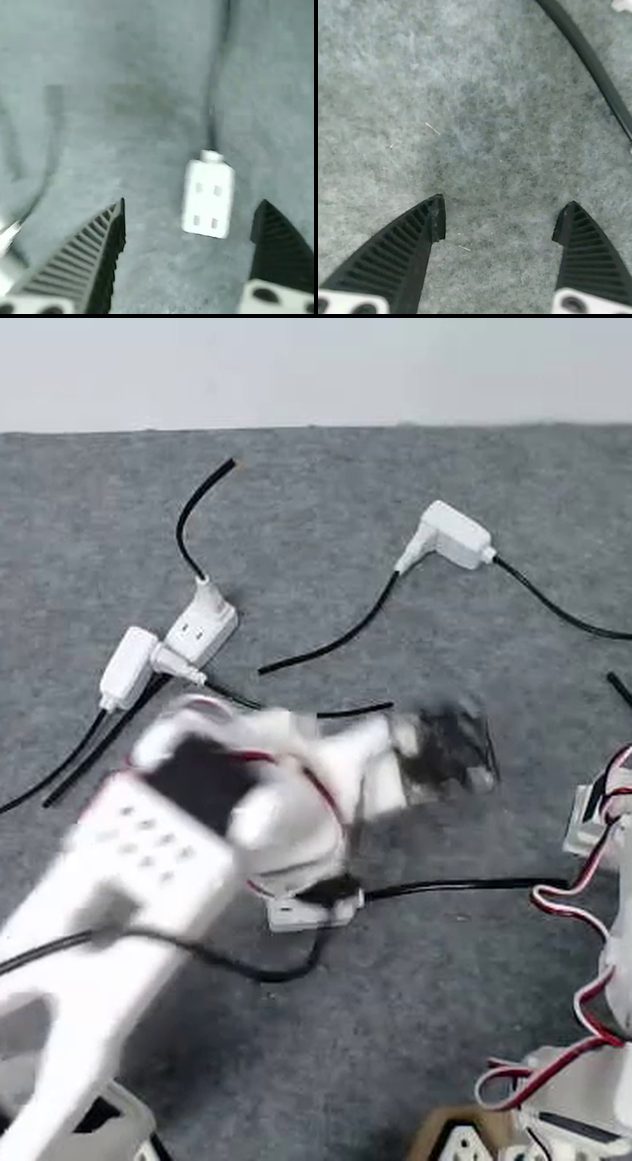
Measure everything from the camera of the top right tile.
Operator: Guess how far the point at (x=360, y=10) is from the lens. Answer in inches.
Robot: About 4.5 in from the camera.
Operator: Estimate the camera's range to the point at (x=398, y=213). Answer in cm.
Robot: Close to 12.7 cm.
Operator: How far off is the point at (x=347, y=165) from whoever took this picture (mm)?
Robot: That's 123 mm.
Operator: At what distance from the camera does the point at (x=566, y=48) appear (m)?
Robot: Roughly 0.117 m from the viewpoint.
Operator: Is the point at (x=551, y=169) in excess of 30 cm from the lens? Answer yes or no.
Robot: no
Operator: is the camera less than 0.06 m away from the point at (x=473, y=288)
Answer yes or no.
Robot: no
